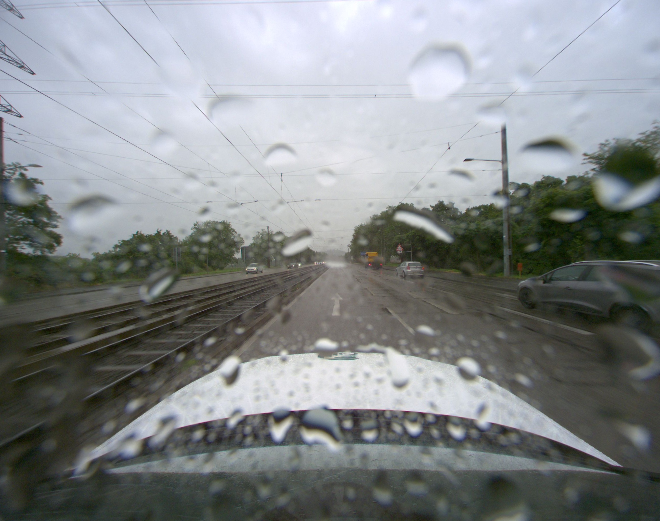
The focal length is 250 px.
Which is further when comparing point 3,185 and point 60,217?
point 60,217

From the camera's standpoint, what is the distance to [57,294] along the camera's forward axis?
16.1 meters

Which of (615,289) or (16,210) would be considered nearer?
(615,289)

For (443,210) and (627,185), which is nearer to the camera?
(627,185)

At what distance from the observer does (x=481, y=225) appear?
1939 centimetres

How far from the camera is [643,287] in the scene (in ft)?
15.4

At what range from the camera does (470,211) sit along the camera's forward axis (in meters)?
44.2

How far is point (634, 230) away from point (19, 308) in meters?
25.9

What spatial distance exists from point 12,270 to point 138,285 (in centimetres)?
728

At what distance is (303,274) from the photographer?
98.9 feet

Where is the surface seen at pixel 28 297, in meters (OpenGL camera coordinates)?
(-18.12, -2.23, -14.63)

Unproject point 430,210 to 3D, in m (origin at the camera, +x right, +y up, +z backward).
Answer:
(18.04, 8.99, -46.64)

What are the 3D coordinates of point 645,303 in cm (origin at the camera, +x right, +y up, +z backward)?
(603, -85, -479)

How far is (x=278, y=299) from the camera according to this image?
378 inches

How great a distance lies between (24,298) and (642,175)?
31.9 metres

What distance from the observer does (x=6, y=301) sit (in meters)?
13.6

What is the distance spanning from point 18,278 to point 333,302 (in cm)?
2201

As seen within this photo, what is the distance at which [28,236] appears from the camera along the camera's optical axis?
18.9 m

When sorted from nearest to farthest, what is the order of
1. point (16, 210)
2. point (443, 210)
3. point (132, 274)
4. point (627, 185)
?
1. point (627, 185)
2. point (16, 210)
3. point (132, 274)
4. point (443, 210)

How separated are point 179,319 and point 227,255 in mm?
73315

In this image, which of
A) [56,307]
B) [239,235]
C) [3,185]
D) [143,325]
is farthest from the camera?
[239,235]

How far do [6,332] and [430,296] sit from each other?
41.2 ft

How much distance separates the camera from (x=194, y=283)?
2109 centimetres
